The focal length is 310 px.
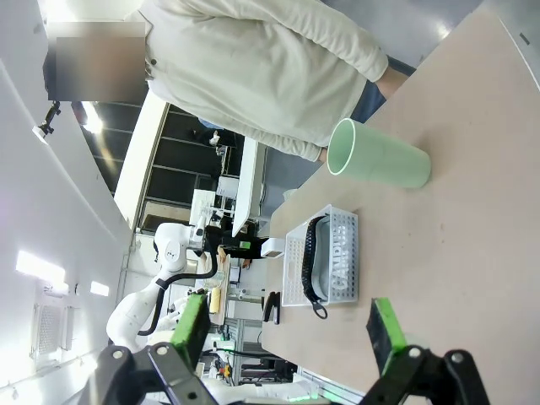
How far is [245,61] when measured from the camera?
25.90 inches

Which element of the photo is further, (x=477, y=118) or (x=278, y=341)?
(x=278, y=341)

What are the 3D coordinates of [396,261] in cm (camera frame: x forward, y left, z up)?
(50.1, -22.3, -9.4)

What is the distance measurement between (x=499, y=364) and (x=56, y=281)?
11.308ft

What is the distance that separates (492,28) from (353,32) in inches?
12.57

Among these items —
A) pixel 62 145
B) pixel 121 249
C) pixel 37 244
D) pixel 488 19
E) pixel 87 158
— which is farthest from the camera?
pixel 121 249

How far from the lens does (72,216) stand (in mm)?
3039

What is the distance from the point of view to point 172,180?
5944 mm

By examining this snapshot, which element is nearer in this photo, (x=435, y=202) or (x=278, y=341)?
(x=435, y=202)

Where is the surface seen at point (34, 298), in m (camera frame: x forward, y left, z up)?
(2.094, 2.148, -0.816)

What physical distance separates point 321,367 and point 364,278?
0.276 m

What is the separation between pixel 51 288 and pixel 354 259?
2.995 metres

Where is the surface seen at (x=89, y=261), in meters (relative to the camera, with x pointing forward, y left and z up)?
(3.481, 2.372, -0.703)

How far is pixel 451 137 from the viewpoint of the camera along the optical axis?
0.408 m

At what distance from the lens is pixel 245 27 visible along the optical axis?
0.620 metres

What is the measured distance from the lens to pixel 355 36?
22.52 inches

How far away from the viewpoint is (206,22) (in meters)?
0.595

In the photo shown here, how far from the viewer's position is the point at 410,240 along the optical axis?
476 millimetres

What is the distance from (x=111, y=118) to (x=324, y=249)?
5207 mm

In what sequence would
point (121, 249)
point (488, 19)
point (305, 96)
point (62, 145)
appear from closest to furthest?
point (488, 19) < point (305, 96) < point (62, 145) < point (121, 249)

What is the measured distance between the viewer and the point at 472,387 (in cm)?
6.8

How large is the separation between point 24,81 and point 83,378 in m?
3.358
